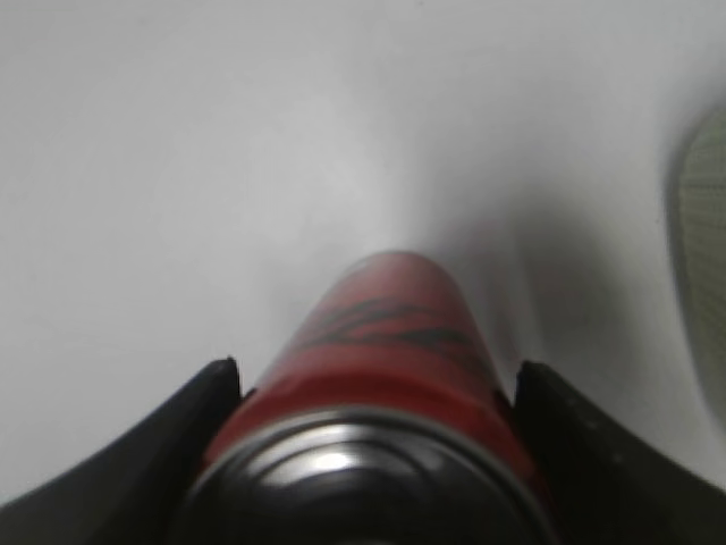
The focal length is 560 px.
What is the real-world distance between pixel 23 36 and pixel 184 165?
7.6cm

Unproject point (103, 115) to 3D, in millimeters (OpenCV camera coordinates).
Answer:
(-99, -53, 216)

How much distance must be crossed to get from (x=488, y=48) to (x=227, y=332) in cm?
14.7

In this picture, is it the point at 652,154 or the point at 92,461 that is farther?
the point at 652,154

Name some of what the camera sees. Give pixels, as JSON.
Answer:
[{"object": "can", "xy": [387, 341]}]

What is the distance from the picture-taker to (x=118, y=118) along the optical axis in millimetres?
216

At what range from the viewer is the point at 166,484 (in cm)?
8.2

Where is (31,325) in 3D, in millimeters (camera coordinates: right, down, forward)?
(-134, 29, 228)

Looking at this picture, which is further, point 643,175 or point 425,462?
point 643,175

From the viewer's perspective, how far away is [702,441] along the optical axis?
22.2 cm

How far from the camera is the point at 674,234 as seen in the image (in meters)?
0.210

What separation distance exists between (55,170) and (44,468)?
123 millimetres

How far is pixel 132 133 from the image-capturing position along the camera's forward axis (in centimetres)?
21.6

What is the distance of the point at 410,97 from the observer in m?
0.209

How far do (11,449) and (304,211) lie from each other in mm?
158

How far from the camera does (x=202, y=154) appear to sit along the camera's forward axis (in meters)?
0.216

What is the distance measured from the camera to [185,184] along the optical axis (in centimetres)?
21.8
